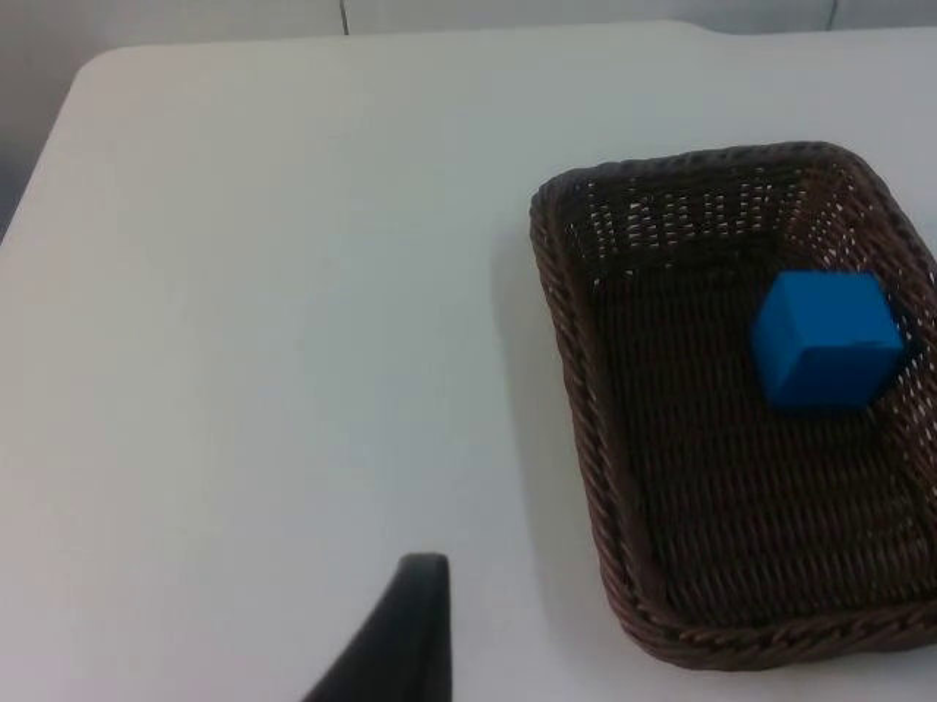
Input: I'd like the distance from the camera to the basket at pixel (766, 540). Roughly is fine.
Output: 42 cm.
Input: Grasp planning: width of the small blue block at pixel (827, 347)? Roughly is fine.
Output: 8 cm.
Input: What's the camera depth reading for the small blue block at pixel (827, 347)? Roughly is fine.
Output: 42 cm.
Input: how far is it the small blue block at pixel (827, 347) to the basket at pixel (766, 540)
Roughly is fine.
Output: 10 cm.
